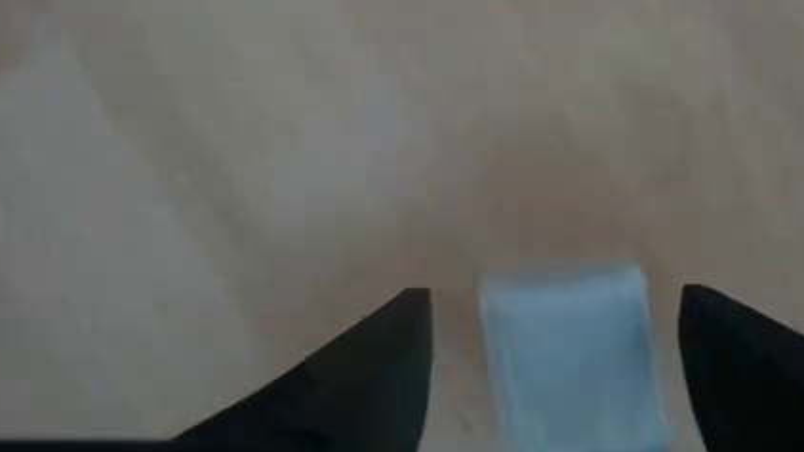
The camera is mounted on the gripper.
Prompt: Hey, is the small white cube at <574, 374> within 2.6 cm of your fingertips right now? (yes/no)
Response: yes

